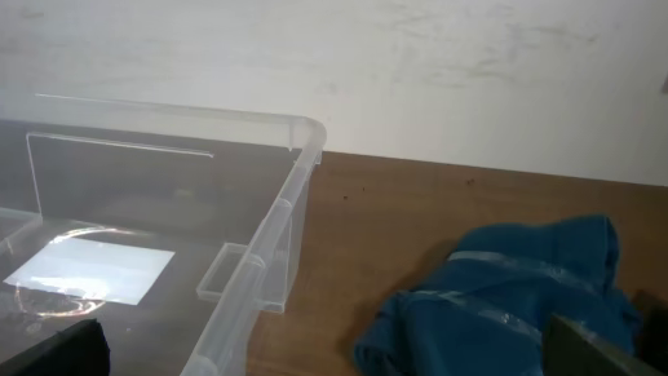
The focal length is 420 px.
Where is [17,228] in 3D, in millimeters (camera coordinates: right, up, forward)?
(-322, -41, 404)

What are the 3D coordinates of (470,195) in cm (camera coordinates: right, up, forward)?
(17.0, -1.0, 53.3)

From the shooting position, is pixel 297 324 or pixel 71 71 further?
pixel 71 71

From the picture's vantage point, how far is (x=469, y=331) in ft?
0.856

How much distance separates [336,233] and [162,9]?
0.402 metres

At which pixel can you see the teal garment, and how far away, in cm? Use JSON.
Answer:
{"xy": [507, 321], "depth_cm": 26.7}

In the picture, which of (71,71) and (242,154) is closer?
(242,154)

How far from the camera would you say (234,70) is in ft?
1.948

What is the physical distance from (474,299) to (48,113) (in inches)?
15.64

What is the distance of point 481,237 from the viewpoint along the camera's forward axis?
35.3 centimetres

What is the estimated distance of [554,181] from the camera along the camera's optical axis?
1.923ft

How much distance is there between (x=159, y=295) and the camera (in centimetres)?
33.9

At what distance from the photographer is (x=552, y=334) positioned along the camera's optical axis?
8.8 cm

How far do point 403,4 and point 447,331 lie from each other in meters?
0.419

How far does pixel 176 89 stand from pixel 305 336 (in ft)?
1.485

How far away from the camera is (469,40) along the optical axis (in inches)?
21.27

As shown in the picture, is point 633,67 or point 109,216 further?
point 633,67

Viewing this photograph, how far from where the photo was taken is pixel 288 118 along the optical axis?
1.141 feet
